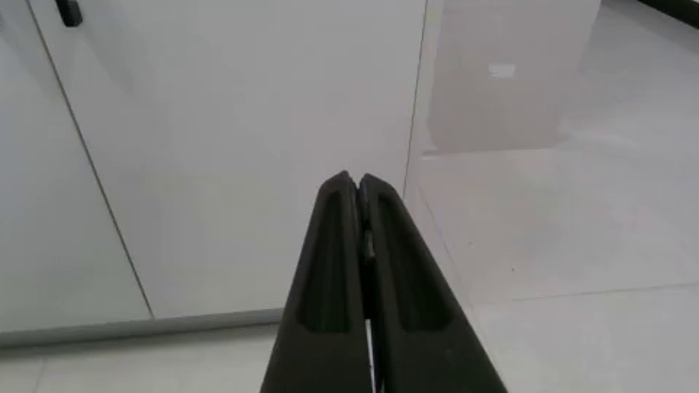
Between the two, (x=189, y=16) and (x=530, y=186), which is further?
(x=530, y=186)

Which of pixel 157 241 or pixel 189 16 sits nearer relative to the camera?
pixel 189 16

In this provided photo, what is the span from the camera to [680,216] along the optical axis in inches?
42.38

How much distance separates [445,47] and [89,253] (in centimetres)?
85.0

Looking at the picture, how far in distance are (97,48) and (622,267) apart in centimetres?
98.8

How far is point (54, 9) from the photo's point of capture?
43.9cm

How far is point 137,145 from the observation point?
544 mm

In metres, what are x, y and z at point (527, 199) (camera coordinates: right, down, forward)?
(0.401, 0.008, 1.103)

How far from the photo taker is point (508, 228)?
3.394ft

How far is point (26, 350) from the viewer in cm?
79.1

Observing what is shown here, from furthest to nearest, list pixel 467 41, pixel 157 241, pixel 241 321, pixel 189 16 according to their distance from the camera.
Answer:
pixel 467 41, pixel 241 321, pixel 157 241, pixel 189 16

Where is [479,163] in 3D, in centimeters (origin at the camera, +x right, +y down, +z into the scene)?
(31.5, -8.1, 118.9)

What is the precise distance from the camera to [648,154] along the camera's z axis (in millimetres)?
1236

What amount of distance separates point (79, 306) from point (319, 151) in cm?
46.1

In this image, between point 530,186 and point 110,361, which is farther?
point 530,186

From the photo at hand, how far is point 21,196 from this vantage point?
0.563 m

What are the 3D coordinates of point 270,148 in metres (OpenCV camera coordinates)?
(-0.099, -0.058, 0.571)

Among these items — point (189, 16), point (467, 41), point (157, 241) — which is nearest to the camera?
point (189, 16)

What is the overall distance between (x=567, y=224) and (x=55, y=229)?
973 millimetres

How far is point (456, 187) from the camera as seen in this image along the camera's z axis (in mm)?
1122

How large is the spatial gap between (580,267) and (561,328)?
0.532ft

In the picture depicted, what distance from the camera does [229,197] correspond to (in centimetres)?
60.9

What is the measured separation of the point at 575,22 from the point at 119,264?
108.7cm
